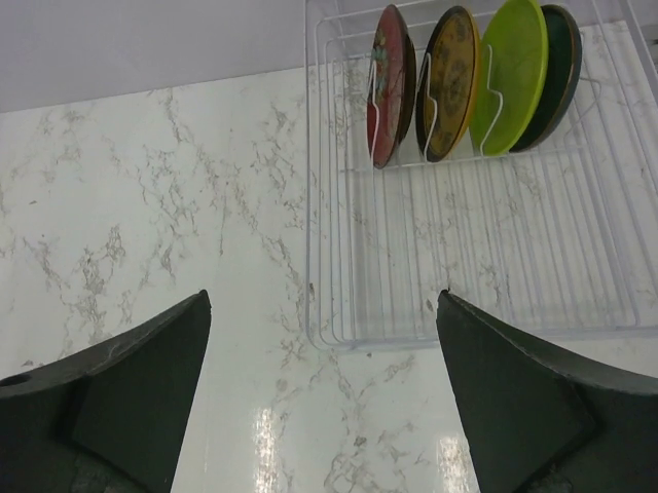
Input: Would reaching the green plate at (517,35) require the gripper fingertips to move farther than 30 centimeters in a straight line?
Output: Yes
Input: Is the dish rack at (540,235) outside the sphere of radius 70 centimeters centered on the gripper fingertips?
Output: No
